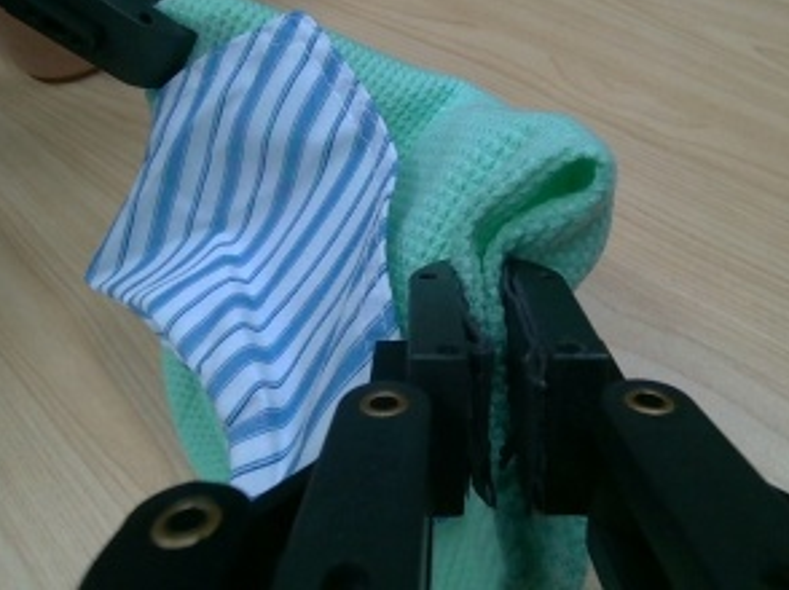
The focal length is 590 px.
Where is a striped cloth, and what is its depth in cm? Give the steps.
Pixel: (242, 256)
Edge pixels: (156, 330), (396, 158)
Size in pixels = √((396 − 156)² + (330 − 158)²) = 295 px
Real size ≈ 6.2 cm
Depth = focal length × real size / size in pixels = 590 × 6.2 / 295 = 12.4 cm
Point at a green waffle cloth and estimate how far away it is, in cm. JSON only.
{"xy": [508, 170], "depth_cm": 9.6}
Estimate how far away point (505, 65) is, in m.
0.27
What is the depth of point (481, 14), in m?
0.30
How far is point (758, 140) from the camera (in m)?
0.23
